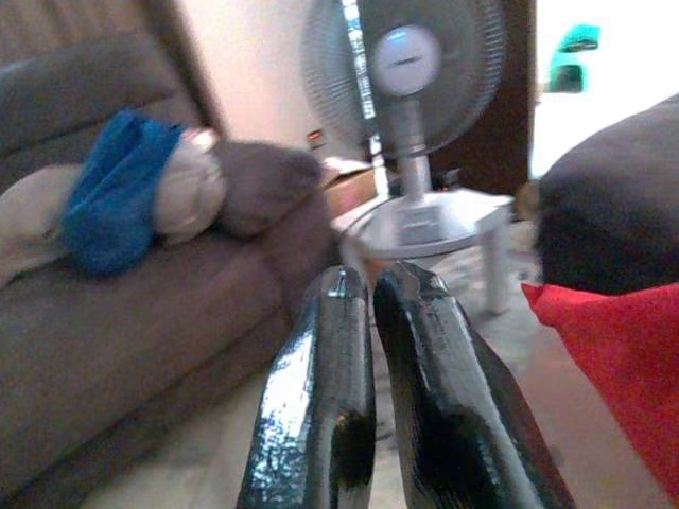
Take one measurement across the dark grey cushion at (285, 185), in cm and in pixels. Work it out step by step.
True size ≈ 21.0 cm
Edge pixels: (229, 189), (318, 184)
Size in pixels = sqrt((318 - 229)^2 + (189 - 184)^2) = 89 px
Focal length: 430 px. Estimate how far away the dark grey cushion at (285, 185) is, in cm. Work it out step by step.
Depth = focal length * true size / size in pixels = 430 * 21.0 / 89 = 101.5 cm
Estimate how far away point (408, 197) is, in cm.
101.7
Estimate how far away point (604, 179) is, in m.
0.624
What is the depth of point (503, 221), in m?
1.064
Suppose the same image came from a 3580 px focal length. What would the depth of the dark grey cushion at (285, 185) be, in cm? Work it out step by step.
Depth = focal length * true size / size in pixels = 3580 * 21.0 / 89 = 844.7 cm
